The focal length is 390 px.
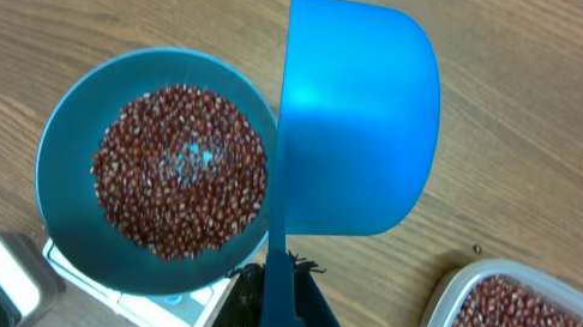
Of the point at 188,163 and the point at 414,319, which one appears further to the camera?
the point at 414,319

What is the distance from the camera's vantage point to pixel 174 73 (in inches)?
11.56

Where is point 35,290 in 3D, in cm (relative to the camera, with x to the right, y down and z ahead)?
(-10.8, 5.3, 16.4)

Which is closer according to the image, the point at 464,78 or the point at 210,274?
the point at 210,274

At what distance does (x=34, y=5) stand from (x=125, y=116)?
178 millimetres

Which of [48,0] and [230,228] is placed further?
[48,0]

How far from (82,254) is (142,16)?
0.231m

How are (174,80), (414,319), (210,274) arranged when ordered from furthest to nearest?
1. (414,319)
2. (174,80)
3. (210,274)

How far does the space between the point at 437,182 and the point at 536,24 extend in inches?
7.51

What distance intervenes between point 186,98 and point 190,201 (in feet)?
0.269

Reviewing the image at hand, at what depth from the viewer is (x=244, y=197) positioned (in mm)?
305

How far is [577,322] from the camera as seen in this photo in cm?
32.5

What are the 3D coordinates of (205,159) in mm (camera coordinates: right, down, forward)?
(-68, -3, 310)

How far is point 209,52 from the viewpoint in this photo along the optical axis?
0.369 meters

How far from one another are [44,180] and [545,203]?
42.1 cm

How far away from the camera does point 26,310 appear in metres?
0.162

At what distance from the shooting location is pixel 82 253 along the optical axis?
26.6 cm

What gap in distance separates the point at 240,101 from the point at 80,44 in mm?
190

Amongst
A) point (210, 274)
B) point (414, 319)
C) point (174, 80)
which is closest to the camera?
point (210, 274)

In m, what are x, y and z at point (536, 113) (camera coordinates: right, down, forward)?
(0.237, -0.049, 0.375)

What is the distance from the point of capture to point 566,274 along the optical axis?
1.197 feet

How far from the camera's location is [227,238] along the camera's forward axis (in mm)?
306

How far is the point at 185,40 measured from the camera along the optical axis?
1.210ft
